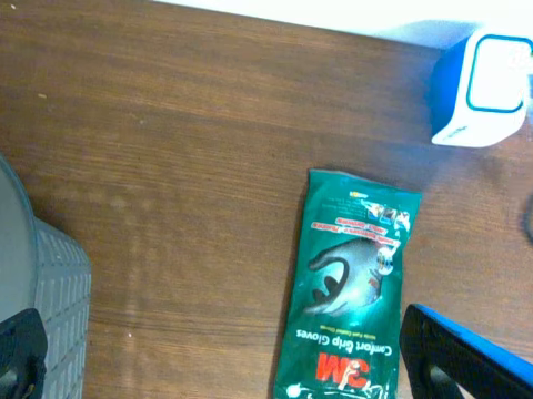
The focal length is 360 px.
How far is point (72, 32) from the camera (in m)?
0.462
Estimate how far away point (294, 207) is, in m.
0.452
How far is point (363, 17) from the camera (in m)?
0.462
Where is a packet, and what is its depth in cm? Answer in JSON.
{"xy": [339, 360], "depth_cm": 40.8}
